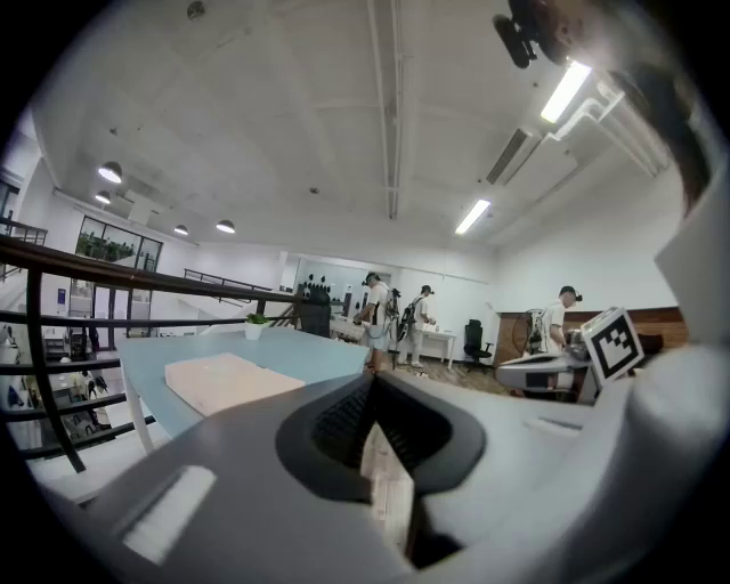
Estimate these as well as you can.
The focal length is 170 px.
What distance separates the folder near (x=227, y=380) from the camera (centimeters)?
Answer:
Approx. 33.8 centimeters.
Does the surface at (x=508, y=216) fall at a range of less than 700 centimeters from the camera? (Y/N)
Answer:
Y.
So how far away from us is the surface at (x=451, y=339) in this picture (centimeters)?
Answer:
Approx. 400.3 centimeters.
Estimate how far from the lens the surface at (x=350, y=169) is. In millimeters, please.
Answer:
Approx. 2949 millimeters.
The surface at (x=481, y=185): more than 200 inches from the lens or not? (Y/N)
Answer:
N.
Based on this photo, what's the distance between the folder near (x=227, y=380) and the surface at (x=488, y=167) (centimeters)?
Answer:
Approx. 354.9 centimeters.
